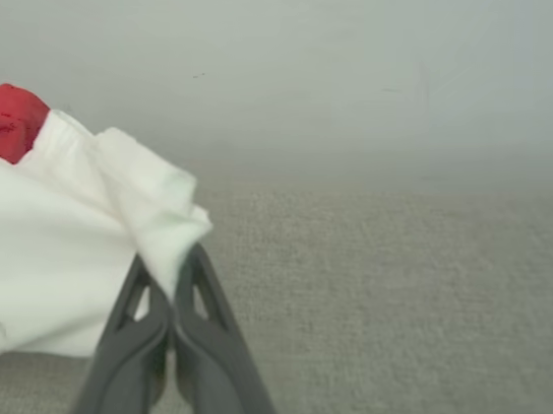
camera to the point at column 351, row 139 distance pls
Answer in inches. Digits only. 16.5
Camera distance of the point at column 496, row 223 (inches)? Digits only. 10.4
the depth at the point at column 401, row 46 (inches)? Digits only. 14.4
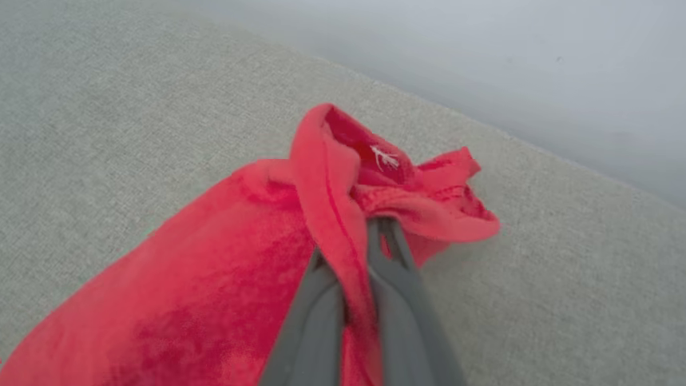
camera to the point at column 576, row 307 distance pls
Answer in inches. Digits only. 7.9
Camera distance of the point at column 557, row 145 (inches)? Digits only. 16.2
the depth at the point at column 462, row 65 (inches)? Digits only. 15.6
